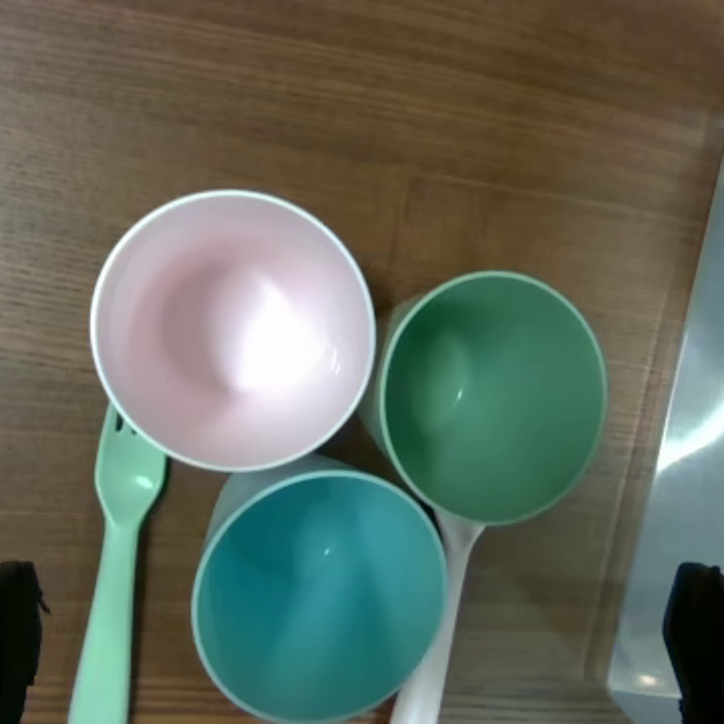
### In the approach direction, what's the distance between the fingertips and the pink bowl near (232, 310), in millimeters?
167 millimeters more.

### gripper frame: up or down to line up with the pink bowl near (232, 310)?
For pointing at the pink bowl near (232, 310), the required vertical shift in gripper coordinates is down.

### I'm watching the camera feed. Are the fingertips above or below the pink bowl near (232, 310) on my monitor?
In the 2D image, the fingertips are below the pink bowl near (232, 310).

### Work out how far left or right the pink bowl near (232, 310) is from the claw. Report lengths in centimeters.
Roughly 5 centimeters to the left for the pink bowl near (232, 310).

